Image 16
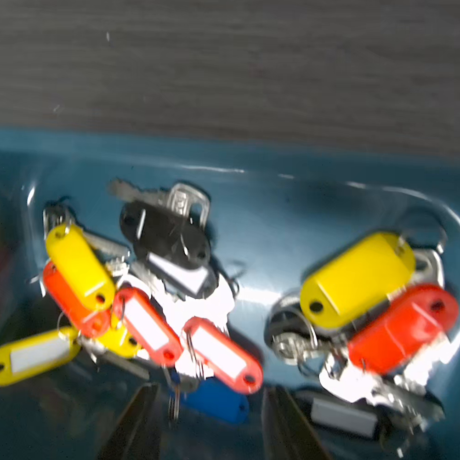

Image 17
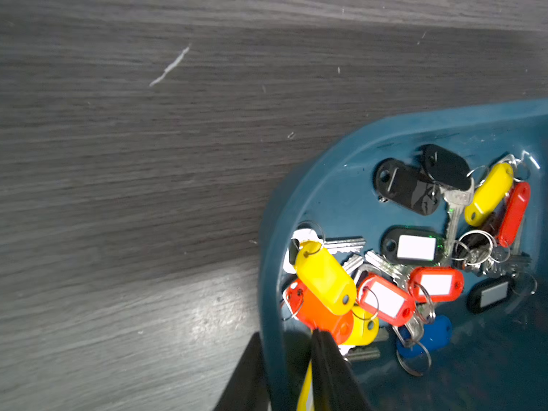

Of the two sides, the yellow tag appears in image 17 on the right.
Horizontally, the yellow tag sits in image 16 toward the right.
